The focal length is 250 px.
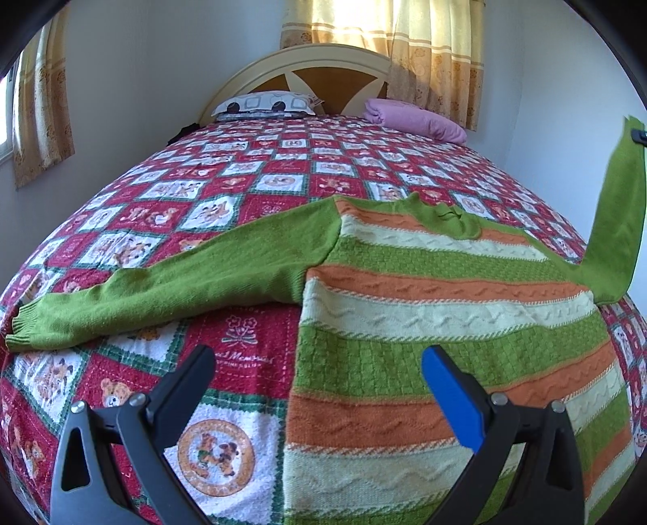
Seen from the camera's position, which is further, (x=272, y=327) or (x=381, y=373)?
(x=272, y=327)

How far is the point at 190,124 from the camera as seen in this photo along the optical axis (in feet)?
4.664

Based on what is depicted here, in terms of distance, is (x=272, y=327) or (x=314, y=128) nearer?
(x=272, y=327)

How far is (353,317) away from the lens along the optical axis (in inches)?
7.45

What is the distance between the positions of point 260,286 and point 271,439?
11.5 cm

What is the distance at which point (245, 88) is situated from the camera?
128.6cm

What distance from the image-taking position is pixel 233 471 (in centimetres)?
10.4

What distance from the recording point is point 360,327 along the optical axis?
7.25 inches

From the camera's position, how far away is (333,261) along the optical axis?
0.764 feet

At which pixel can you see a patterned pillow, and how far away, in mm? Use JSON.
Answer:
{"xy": [263, 103], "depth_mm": 1115}

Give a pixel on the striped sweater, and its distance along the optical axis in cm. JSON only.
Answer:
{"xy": [425, 323], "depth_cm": 19.1}

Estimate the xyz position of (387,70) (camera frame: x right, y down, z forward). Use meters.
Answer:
(0.485, -1.380, 1.186)

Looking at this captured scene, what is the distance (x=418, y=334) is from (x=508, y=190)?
2.480 ft

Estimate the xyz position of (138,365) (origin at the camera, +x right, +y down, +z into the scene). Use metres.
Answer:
(-0.138, 0.070, 0.147)

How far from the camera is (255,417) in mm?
131

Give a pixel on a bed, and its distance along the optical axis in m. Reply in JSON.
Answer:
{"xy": [251, 190], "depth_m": 0.370}

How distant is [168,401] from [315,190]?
1.172 feet

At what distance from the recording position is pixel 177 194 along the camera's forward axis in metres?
0.382

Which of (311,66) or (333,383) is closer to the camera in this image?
(333,383)

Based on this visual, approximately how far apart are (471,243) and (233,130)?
1022 millimetres
